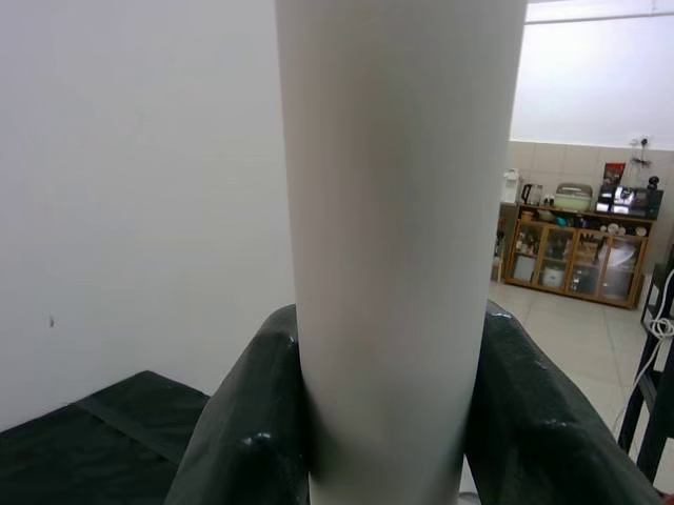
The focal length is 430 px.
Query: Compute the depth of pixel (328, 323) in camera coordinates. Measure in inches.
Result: 2.4 in
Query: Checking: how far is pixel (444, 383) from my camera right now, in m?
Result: 0.062 m
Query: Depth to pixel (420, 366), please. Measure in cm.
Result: 6.0 cm
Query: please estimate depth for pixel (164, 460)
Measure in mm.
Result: 467 mm
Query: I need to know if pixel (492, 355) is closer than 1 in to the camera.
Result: No
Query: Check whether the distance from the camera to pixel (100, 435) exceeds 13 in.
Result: Yes
